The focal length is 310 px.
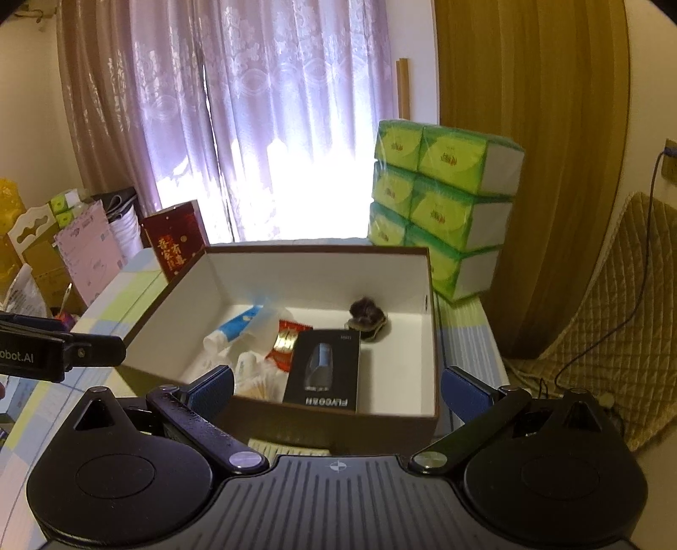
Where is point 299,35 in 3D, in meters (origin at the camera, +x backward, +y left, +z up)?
(-1.011, 0.162, 1.097)

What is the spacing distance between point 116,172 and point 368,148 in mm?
1446

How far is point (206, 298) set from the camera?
1.571 feet

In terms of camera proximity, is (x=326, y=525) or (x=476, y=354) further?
(x=476, y=354)

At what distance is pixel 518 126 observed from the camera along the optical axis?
1.619ft

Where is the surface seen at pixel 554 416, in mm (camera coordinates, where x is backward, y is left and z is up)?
(-64, -57, -32)

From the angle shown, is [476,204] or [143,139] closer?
[476,204]

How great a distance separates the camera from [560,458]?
1.88 inches

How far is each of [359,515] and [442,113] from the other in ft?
2.046

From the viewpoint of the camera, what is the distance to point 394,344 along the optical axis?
0.427 meters

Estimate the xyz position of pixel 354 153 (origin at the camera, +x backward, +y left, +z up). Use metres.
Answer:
(-1.318, -0.076, 0.622)

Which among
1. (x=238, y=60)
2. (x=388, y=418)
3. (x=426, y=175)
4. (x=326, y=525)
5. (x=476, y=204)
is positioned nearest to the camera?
(x=326, y=525)

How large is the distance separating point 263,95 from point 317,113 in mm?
265

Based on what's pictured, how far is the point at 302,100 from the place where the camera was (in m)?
1.199

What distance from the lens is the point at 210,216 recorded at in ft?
5.023

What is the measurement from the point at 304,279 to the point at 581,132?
669mm

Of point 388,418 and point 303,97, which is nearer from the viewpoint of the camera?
point 388,418

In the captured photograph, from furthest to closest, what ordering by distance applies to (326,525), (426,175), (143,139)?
(143,139) → (426,175) → (326,525)

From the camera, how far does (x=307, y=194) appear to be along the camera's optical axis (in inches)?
57.71

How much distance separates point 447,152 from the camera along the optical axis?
15.80 inches

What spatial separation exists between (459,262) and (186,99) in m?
1.442

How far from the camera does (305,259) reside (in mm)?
442

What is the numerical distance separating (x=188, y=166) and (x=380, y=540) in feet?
5.556
